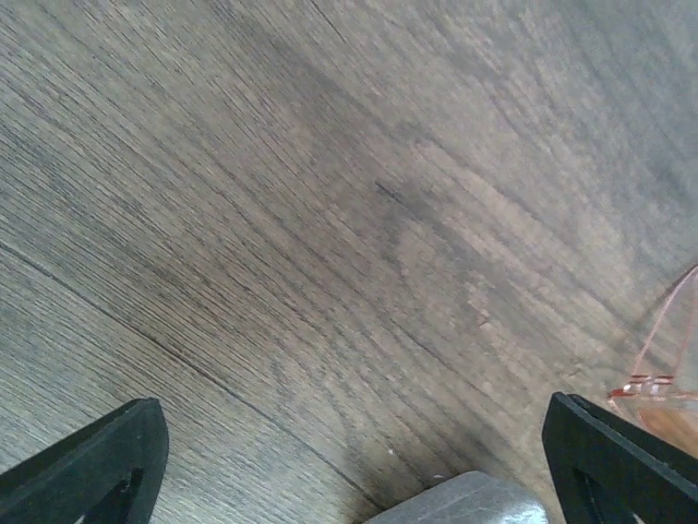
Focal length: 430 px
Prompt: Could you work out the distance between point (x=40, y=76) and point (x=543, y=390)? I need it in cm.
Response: 23.4cm

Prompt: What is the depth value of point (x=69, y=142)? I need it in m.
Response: 0.136m

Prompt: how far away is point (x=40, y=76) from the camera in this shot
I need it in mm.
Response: 135mm

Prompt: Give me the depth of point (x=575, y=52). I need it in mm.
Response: 226mm

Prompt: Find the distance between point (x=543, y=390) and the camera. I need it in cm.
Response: 20.2cm

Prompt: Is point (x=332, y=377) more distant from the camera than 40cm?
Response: no

